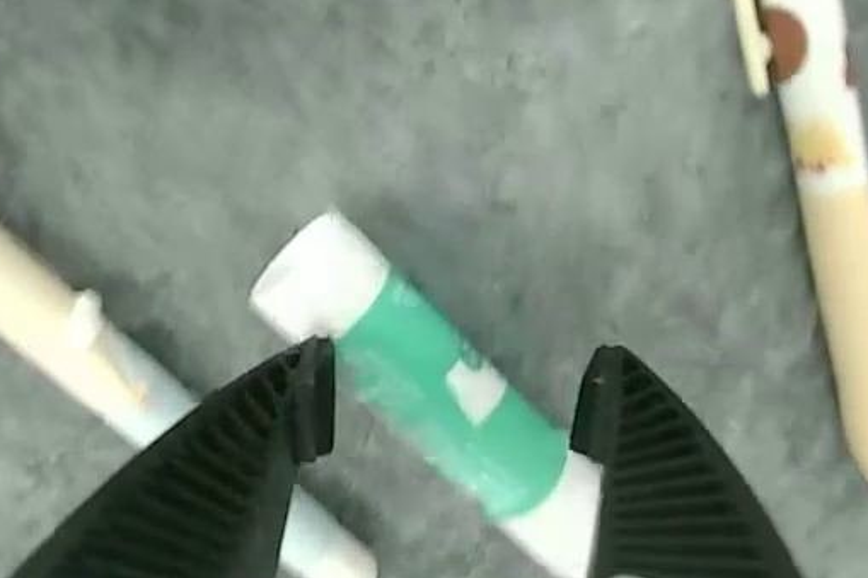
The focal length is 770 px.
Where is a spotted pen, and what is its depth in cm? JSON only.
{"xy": [817, 156], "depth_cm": 12.5}
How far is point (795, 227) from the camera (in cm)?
13.8
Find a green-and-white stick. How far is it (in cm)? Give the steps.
Location: (425, 394)
Opposite edges: (408, 444), (484, 358)
Apparent size = sqrt((484 - 408)**2 + (444 - 358)**2) = 115 px
Physical size ~ 2.0 cm
Distance from the camera = focal length * physical size / apparent size = 770 * 2.0 / 115 = 13.4 cm
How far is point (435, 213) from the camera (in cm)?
13.4
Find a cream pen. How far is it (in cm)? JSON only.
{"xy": [43, 309], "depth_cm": 12.6}
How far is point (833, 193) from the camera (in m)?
0.127
